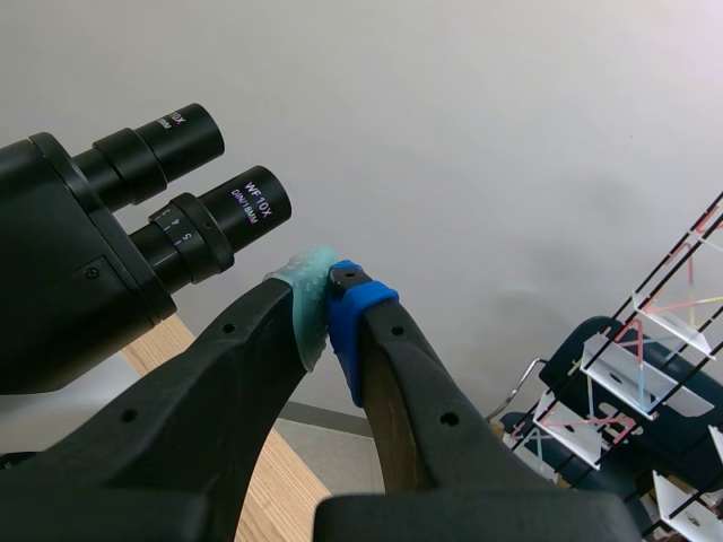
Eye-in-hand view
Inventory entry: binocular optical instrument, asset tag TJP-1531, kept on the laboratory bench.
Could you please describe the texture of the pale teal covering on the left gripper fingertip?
It has a bumpy surface.
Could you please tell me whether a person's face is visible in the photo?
No, it isn't.
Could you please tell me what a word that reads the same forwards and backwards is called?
A word that reads the same in both directions is called a palindrome.
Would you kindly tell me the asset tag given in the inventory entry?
The asset tag in the entry is TJP-1531.
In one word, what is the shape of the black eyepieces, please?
Cylindrical
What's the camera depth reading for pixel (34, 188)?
13.6 centimeters
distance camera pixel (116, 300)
14.9 centimeters
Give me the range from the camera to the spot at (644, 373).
81.3 centimeters
